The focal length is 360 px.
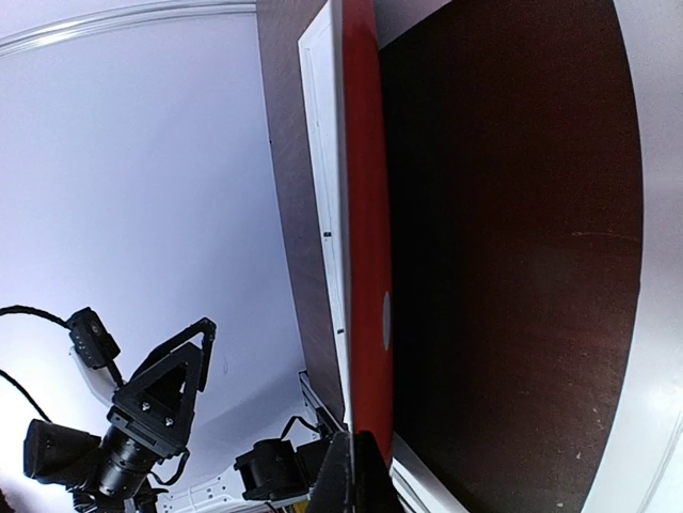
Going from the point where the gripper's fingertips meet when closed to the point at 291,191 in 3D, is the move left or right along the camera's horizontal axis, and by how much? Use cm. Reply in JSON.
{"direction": "left", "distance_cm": 7.6}

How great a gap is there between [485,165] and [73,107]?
0.67m

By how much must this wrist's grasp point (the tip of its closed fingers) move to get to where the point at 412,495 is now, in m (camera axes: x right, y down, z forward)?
(0.057, 0.160, 0.178)

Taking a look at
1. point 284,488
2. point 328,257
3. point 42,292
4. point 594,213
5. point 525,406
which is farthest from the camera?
point 42,292

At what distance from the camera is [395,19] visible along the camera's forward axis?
190 millimetres

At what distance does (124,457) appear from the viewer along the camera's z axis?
0.25 m

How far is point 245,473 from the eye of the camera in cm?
42.4

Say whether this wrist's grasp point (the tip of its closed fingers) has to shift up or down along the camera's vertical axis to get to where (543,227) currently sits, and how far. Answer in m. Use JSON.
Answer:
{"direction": "up", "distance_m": 0.066}

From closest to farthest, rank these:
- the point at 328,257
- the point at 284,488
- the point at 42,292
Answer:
the point at 328,257 → the point at 284,488 → the point at 42,292

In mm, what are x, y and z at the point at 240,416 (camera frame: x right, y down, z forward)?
(-204, 310, 628)

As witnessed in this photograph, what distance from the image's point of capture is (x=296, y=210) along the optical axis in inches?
18.93

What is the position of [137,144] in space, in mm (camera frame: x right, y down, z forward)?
(-362, -189, 534)

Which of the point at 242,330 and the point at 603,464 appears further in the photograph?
the point at 242,330

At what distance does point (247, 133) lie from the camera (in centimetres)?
60.8

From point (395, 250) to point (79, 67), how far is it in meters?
0.66

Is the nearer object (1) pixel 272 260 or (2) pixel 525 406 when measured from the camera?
(2) pixel 525 406

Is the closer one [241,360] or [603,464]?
[603,464]

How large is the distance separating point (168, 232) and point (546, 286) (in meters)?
0.58

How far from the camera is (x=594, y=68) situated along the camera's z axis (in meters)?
0.09

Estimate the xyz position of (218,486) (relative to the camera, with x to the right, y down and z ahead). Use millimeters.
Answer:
(-185, 334, 425)

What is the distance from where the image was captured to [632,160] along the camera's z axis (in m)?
0.09

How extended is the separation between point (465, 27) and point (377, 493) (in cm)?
18.3

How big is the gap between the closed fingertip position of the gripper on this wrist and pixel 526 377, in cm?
10.4

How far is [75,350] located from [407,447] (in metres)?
0.31

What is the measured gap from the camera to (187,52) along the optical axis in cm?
55.3

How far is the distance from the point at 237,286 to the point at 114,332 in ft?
0.80

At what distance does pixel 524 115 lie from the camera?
129 mm
